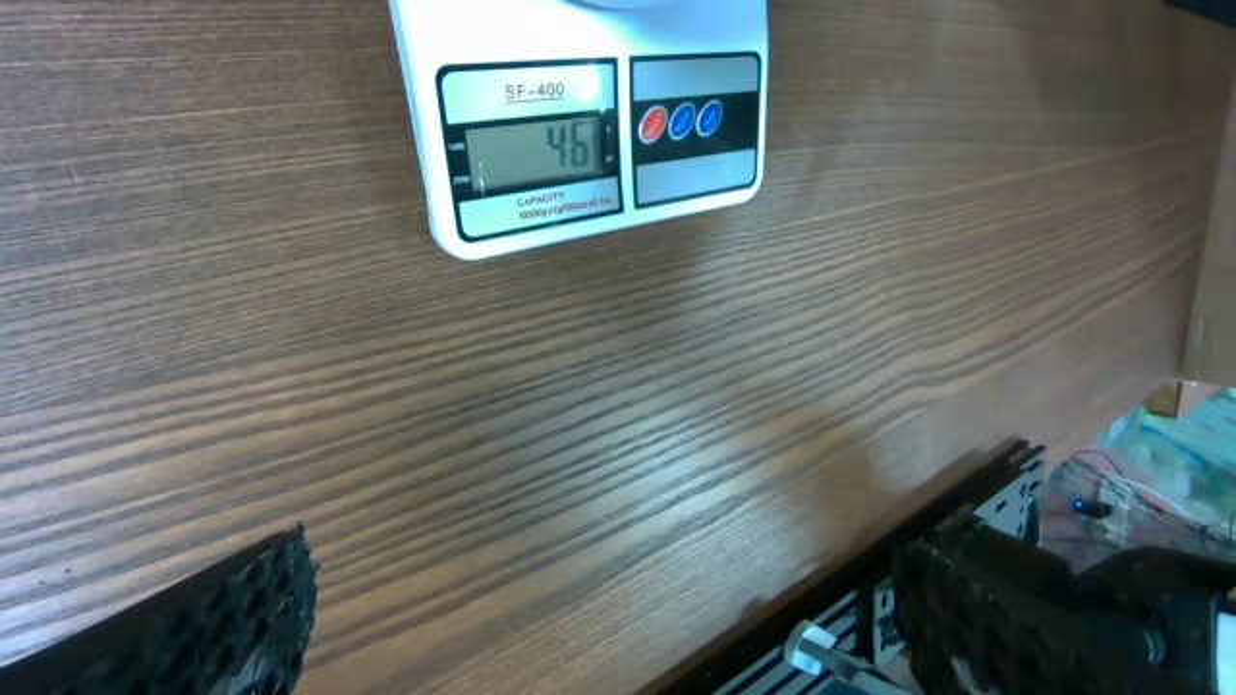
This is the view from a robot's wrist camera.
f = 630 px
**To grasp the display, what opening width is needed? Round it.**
Around 2 cm

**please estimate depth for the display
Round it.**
Around 22 cm

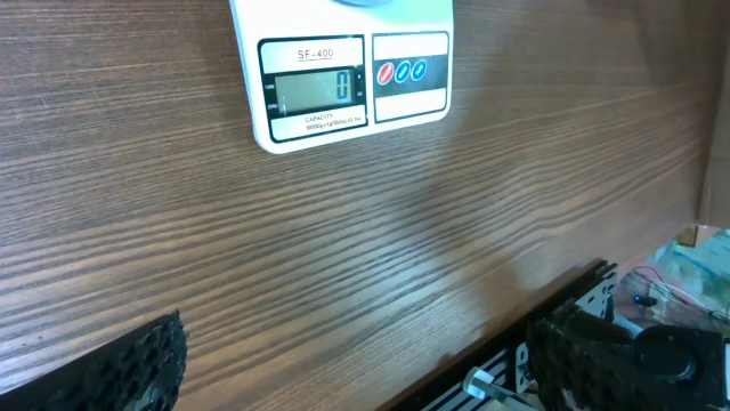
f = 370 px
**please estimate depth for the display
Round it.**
Around 21 cm

